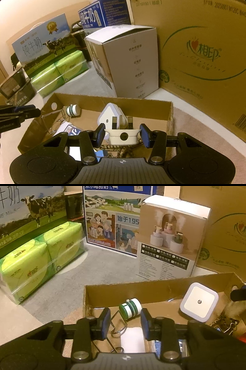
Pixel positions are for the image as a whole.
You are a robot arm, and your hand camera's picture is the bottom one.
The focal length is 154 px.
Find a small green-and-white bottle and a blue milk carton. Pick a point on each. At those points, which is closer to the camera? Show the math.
Small green-and-white bottle: pixel (130, 308), depth: about 26.4 cm
Blue milk carton: pixel (122, 201), depth: about 36.8 cm
Comparison: 26.4 < 36.8
Closer: small green-and-white bottle
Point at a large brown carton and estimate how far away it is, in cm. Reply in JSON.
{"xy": [244, 226], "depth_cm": 29.3}
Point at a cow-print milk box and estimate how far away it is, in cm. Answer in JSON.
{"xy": [15, 214], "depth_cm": 26.1}
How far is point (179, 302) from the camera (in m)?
0.313
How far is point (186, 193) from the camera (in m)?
0.327
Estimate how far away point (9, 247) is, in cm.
27.8
